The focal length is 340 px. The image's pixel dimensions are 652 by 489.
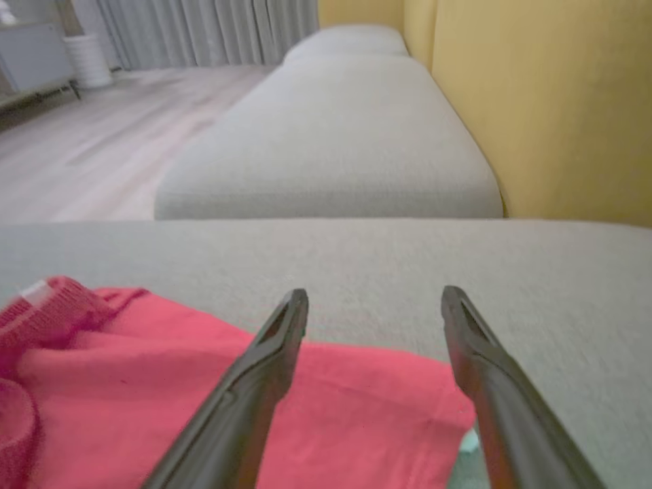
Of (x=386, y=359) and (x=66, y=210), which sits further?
(x=66, y=210)

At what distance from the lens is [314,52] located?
159.0 centimetres

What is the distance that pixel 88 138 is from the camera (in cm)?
191.3

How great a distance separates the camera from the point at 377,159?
53.0 cm

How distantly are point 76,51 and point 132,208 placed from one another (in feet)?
7.67

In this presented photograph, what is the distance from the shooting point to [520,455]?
0.173 ft

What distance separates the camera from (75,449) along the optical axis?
16.7 centimetres

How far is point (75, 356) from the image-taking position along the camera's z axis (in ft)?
0.64

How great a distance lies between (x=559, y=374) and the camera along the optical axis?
0.596 ft

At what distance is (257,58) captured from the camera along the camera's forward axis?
3429 mm

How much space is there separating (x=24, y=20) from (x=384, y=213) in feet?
11.08

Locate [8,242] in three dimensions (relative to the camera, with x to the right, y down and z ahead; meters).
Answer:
(-0.333, -0.002, 0.385)

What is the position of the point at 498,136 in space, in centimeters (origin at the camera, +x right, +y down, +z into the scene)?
(29.9, -18.8, 56.5)

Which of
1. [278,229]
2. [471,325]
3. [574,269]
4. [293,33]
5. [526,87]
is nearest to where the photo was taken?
[471,325]

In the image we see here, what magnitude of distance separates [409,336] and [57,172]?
1.84 meters

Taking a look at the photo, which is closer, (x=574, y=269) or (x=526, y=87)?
(x=574, y=269)

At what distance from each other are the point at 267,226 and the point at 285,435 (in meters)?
0.23
